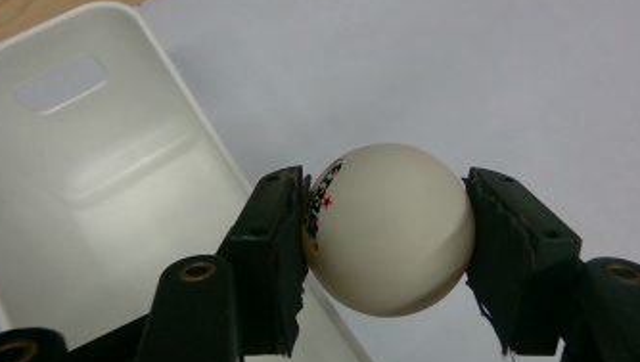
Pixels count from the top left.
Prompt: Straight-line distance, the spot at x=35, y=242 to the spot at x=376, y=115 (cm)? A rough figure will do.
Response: 20

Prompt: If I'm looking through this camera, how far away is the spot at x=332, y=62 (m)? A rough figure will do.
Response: 0.28

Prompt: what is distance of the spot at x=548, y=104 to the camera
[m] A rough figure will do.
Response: 0.27

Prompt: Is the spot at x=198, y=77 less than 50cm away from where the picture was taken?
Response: Yep

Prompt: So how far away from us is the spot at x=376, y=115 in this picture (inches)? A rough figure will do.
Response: 11

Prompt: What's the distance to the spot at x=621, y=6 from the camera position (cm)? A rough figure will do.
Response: 29

